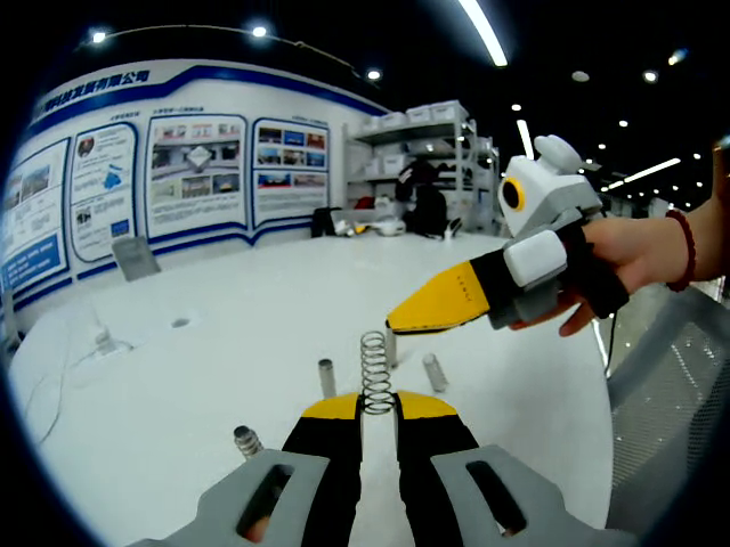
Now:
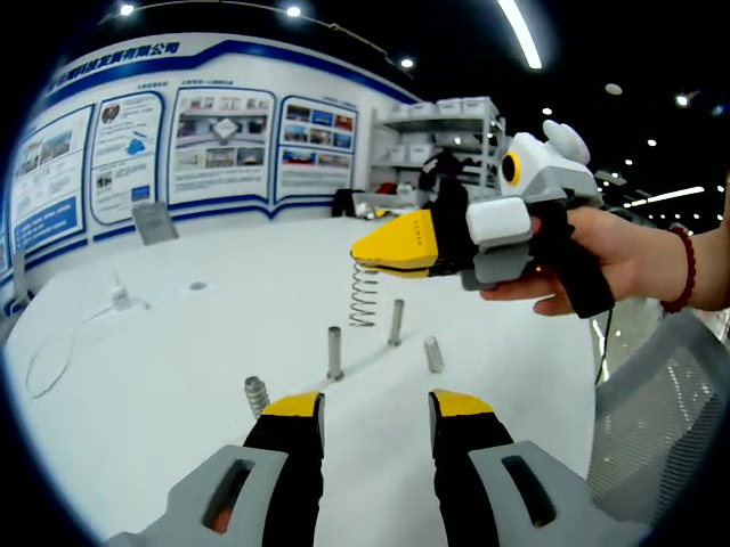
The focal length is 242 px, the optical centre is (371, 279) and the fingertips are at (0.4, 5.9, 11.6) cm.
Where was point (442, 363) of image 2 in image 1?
[445, 382]
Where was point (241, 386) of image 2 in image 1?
[231, 437]
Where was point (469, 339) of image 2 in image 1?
[470, 351]
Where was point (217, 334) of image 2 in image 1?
[204, 374]
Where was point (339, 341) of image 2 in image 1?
[331, 373]
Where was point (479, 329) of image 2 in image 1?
[479, 339]
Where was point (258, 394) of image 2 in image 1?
[249, 445]
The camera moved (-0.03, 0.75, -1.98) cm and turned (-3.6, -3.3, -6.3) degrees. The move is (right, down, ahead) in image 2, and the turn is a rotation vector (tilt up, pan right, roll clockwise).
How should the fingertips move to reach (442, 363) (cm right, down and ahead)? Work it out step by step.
Same point in image 1: (445, 382)
Lens distortion: too large to triangulate
Depth ≈ 24.7 cm
Right of the camera ≈ 7.7 cm
Down from the camera ≈ 9.2 cm
From the fingertips = (right, down, depth) - fingertips = (7.7, 9.2, 24.7) - (0.4, 5.9, 11.6) = (7.3, 3.3, 13.1) cm
Between the fingers? no
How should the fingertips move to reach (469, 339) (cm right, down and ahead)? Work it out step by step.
Same point in image 1: (470, 351)
Lens distortion: small
Corrected for the turn = (470, 351) rotated by (3.6, 3.3, 6.3) degrees = (477, 347)
Disparity in x = 477 - 469 = 8 px, too small to triangulate
Depth ≈ 30.4 cm
Right of the camera ≈ 13.3 cm
Down from the camera ≈ 8.1 cm
From the fingertips = (right, down, depth) - fingertips = (13.3, 8.1, 30.4) - (0.4, 5.9, 11.6) = (12.9, 2.2, 18.8) cm
Between the fingers? no
